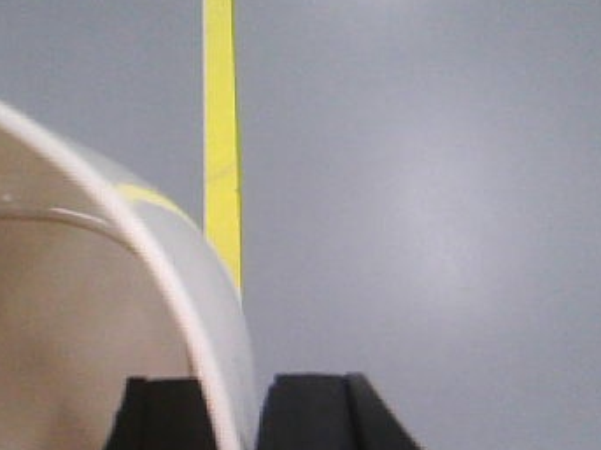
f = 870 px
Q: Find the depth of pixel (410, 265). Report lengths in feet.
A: 4.2
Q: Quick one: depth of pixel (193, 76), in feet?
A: 5.0
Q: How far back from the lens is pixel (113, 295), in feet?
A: 0.6
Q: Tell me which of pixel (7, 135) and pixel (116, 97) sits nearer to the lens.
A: pixel (7, 135)
